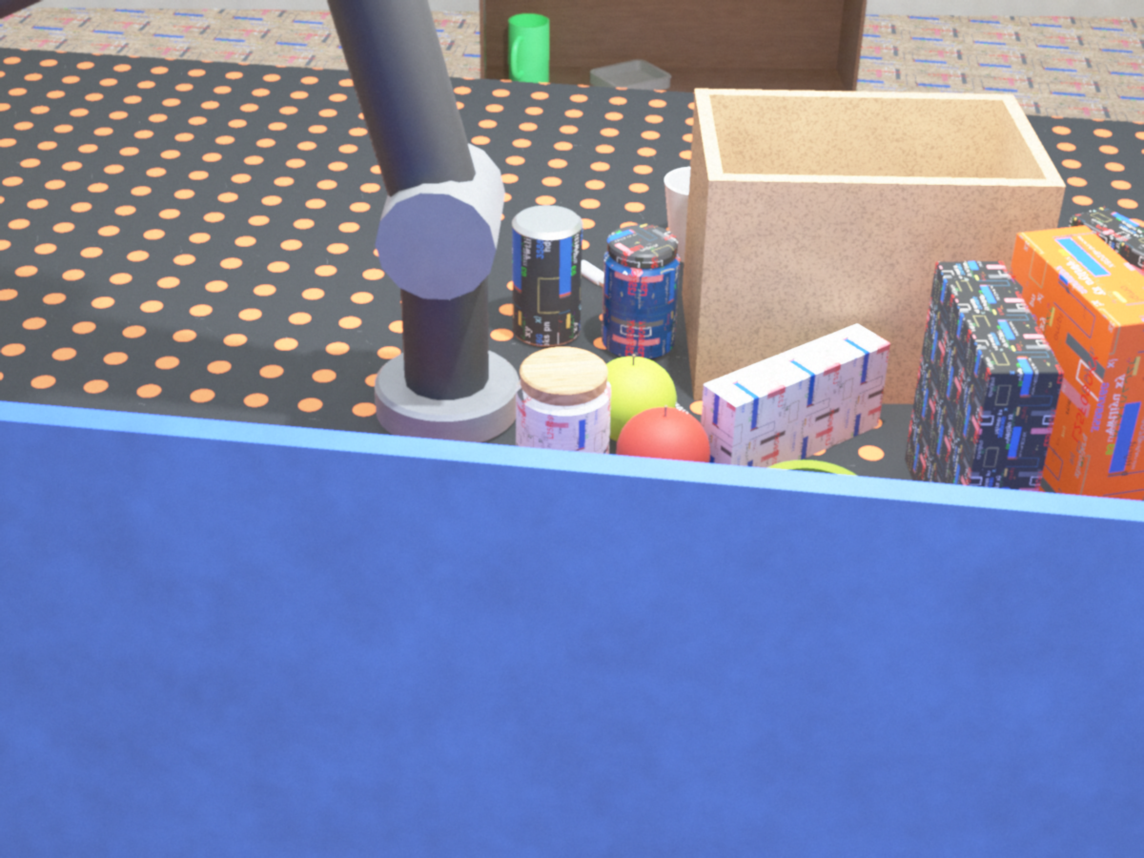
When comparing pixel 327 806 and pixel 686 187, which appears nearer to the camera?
pixel 327 806

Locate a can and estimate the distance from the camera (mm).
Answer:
[546,275], 1528 mm

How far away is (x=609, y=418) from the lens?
1.360 meters

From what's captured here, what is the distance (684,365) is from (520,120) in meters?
0.600

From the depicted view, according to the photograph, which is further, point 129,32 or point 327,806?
point 129,32

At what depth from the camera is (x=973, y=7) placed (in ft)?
15.613

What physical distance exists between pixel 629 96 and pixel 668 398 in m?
0.797

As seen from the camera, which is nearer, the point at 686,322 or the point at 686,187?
the point at 686,322

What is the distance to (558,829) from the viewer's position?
3.739 ft

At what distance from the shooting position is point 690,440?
1.337 m

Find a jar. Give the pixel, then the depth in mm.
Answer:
(563, 401), 1315 mm

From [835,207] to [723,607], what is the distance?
19.75 inches

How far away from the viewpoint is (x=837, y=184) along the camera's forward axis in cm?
138.2

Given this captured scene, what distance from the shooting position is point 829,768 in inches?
42.33

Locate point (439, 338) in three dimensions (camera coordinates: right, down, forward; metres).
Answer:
(-0.112, -0.077, 1.396)

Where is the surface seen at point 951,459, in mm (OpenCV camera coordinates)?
(296, 24, 1279)

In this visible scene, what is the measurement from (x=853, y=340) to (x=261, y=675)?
609 mm

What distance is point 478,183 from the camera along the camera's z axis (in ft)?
4.408

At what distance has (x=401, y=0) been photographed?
1.243m
